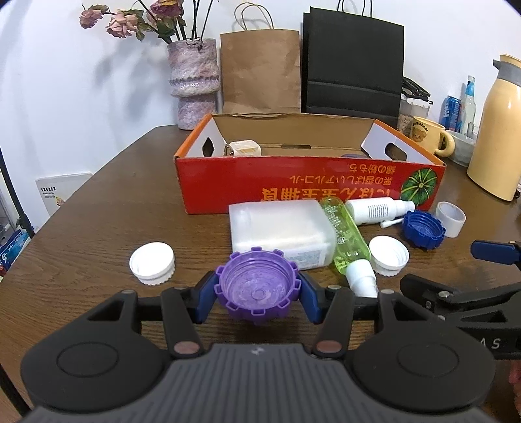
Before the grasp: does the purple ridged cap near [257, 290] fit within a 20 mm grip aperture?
no
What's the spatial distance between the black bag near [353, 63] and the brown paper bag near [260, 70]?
about 235 mm
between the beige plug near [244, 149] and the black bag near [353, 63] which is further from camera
the black bag
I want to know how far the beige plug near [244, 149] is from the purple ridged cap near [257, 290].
about 262 mm
